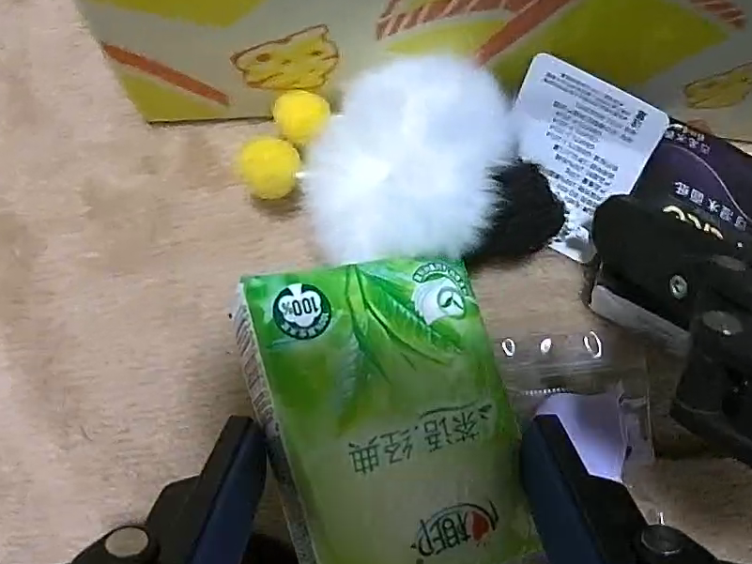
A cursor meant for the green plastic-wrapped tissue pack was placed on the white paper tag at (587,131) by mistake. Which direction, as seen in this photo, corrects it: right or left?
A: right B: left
B
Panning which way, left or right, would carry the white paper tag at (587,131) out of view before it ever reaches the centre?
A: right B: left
B
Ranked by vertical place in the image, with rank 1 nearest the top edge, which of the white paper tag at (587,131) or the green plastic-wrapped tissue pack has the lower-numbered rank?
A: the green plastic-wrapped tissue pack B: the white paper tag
B
